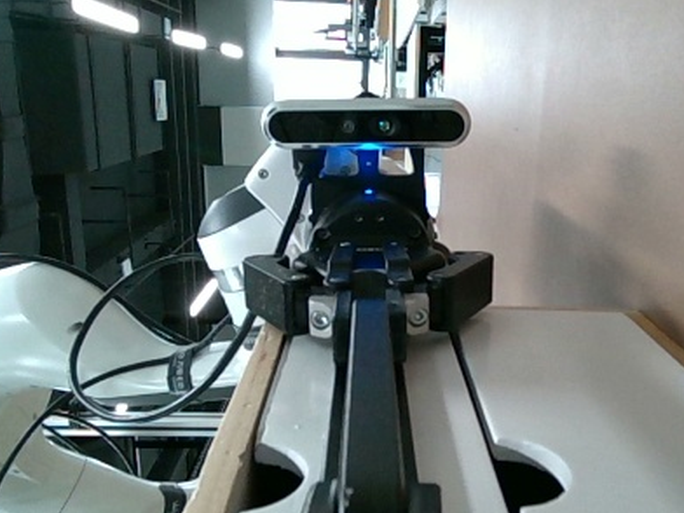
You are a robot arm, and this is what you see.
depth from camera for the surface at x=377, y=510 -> 0.141 meters
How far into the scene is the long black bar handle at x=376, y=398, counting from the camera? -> 0.186 meters
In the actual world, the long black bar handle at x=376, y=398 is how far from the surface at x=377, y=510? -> 0.047 meters
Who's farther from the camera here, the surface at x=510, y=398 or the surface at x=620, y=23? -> The surface at x=620, y=23
